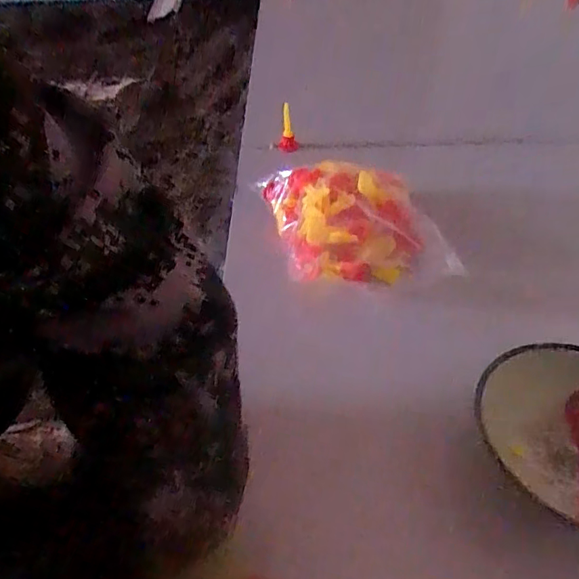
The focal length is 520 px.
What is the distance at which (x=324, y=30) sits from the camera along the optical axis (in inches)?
30.64

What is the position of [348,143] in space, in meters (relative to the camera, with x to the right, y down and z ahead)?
(0.108, -0.270, 0.966)

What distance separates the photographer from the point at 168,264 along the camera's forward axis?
1.069 feet

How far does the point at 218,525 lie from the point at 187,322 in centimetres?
13.6

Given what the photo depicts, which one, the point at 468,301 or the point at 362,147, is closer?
the point at 468,301

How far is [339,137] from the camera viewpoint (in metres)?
0.971

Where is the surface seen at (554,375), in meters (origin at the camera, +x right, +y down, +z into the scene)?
(0.260, 0.084, 0.515)

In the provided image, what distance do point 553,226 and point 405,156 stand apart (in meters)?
0.300

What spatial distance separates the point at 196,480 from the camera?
334 mm

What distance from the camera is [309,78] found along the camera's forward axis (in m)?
0.933

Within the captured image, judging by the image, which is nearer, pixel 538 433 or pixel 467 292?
pixel 538 433

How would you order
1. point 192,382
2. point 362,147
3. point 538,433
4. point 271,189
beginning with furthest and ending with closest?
1. point 362,147
2. point 271,189
3. point 538,433
4. point 192,382

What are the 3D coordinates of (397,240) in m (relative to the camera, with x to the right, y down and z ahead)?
(0.135, -0.062, 0.657)

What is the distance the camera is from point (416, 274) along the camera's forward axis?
2.166 feet

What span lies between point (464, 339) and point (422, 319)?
0.062 m

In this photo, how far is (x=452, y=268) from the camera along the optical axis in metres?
0.647

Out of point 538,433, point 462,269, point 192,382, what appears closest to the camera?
point 192,382

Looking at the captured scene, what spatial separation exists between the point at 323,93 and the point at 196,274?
689 mm

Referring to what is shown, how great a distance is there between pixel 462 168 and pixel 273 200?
430mm

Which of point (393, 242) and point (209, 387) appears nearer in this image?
point (209, 387)

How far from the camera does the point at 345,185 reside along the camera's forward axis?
0.679m

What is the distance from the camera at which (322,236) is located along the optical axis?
2.227 ft

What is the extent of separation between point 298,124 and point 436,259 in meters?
0.548
